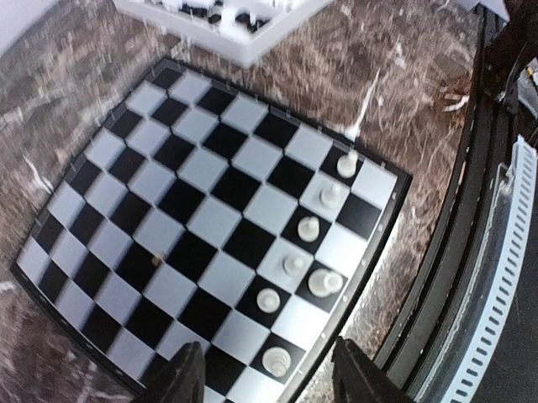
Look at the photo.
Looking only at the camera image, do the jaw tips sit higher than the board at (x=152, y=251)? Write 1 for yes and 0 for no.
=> 0
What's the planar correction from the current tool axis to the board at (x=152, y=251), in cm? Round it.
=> left 9 and down 3
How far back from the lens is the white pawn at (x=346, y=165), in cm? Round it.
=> 23
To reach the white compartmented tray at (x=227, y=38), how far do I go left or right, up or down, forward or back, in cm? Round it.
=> left 4, up 13 and forward 24
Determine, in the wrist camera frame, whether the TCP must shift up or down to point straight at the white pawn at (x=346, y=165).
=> up
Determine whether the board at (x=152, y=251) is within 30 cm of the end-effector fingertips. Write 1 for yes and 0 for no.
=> 1
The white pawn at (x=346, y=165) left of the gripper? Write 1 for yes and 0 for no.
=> 0
